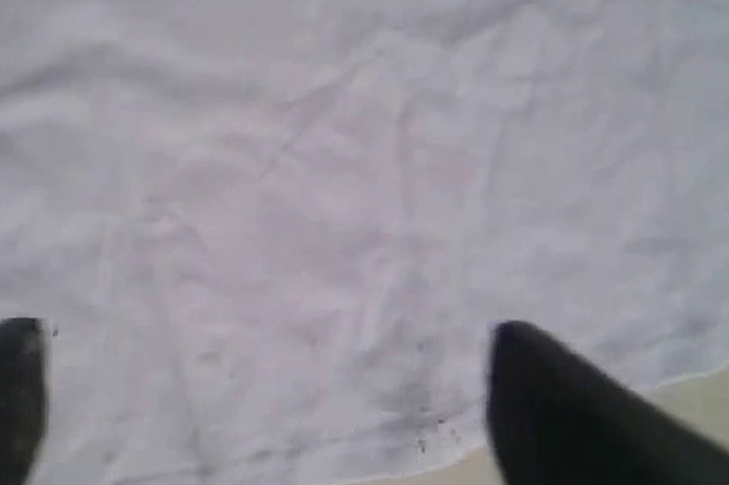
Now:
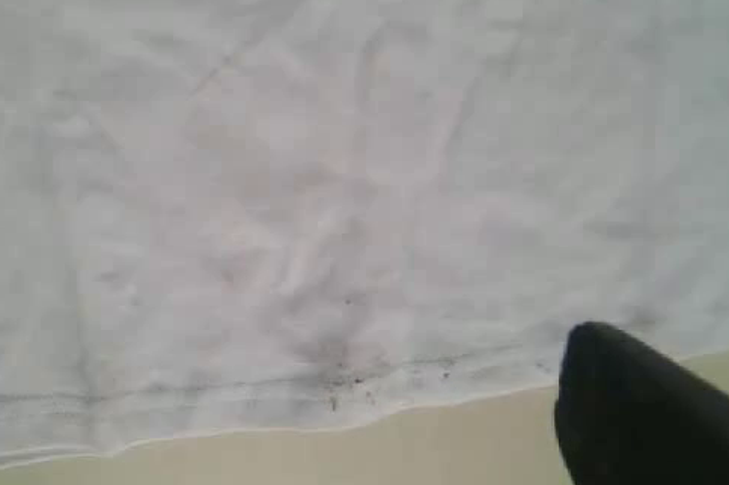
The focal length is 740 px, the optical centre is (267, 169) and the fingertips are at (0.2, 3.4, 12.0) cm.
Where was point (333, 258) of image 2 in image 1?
[400, 310]
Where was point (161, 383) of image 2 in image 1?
[265, 448]
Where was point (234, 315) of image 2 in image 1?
[321, 376]
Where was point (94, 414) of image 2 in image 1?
out of view
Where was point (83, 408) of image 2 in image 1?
[201, 481]
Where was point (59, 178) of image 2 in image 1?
[156, 273]
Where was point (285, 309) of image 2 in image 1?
[365, 363]
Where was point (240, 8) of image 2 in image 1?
[289, 102]
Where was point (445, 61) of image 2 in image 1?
[471, 119]
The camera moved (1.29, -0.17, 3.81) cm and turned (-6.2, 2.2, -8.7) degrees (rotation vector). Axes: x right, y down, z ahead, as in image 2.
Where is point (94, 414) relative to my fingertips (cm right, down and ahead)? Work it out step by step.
Match in image 1: out of view, so can't triangulate
Depth ≈ 27.8 cm
Right of the camera = (x − centre x) × depth / focal length = (94 − 267) × 27.8 / 740 = -6.5 cm
Down from the camera = (y − centre y) × depth / focal length = (414 − 169) × 27.8 / 740 = 9.2 cm
Offset = (right, down, depth) − fingertips = (-6.5, 9.2, 27.8) − (0.2, 3.4, 12.0) = (-6.7, 5.8, 15.8) cm
Between the fingers? no
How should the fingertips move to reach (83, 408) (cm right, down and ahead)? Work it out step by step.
Match in image 1: (201, 481)
Lens distortion: small
Corrected for the turn = (201, 481) rotated by (6.2, -2.2, 8.7) degrees = (136, 377)
Parallax in x = 136 − 83 = 53 px
Pixels from centre = 136 − 267 = -131 px
Depth = (focal length × move right − pixels from centre × move ahead) / parallax = (740 × 1.29 − (-131) × 3.81) / 53 = (954.6 − (-499.11)) / 53 = 1453.71 / 53 = 27.4 cm
Right of the camera = (x − centre x) × depth / focal length = (83 − 267) × 27.4 / 740 = -6.8 cm
Down from the camera = (y − centre y) × depth / focal length = (408 − 169) × 27.4 / 740 = 8.8 cm
Offset = (right, down, depth) − fingertips = (-6.8, 8.8, 27.4) − (0.2, 3.4, 12.0) = (-7.0, 5.4, 15.4) cm
Between the fingers? no
